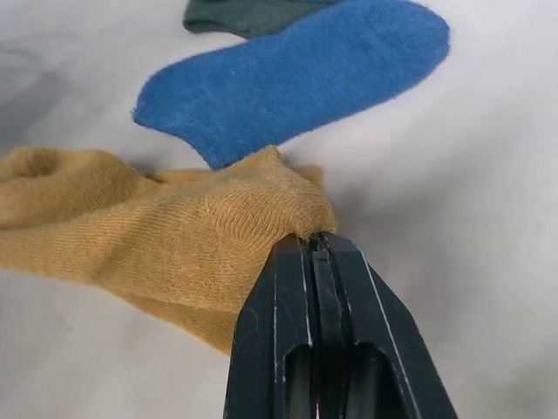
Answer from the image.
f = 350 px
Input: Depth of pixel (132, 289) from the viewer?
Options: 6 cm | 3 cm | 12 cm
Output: 12 cm
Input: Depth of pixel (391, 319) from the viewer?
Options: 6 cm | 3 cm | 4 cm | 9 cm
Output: 6 cm
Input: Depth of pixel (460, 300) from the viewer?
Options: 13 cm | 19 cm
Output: 13 cm
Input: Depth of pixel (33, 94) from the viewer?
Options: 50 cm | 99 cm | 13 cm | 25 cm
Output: 25 cm
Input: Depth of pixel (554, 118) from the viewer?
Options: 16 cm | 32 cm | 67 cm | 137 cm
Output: 16 cm
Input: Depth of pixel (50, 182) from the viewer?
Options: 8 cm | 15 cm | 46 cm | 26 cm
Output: 15 cm
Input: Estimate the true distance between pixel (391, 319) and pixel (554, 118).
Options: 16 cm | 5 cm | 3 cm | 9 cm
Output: 16 cm
